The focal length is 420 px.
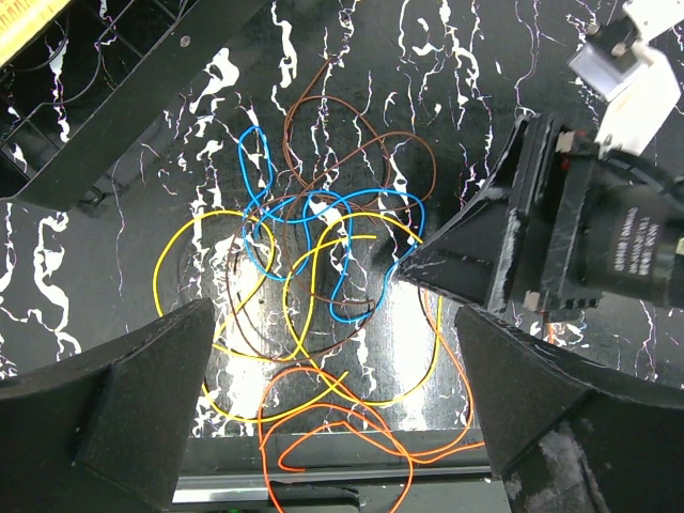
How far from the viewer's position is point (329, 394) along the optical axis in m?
0.33

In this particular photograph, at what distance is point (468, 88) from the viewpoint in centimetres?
33.0

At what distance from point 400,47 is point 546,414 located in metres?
0.31

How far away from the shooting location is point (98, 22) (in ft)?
1.04

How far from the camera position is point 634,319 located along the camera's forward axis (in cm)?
33.8

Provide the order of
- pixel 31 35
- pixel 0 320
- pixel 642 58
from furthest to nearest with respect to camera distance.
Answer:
pixel 0 320 → pixel 31 35 → pixel 642 58

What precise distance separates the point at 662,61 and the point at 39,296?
0.43 m

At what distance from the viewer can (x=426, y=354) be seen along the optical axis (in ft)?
1.09

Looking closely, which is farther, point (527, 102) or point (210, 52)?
point (527, 102)

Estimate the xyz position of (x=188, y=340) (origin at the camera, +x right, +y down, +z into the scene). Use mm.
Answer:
(-45, 23, 121)

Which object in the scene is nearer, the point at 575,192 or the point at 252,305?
the point at 575,192

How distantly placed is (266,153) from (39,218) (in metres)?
0.18

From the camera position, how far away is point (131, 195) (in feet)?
1.05

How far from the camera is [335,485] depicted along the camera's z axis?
13.05 inches

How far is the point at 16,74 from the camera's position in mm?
316

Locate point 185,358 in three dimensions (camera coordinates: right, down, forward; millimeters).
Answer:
(-45, 28, 118)

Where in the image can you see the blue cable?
(322, 204)

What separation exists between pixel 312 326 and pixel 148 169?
0.18 m
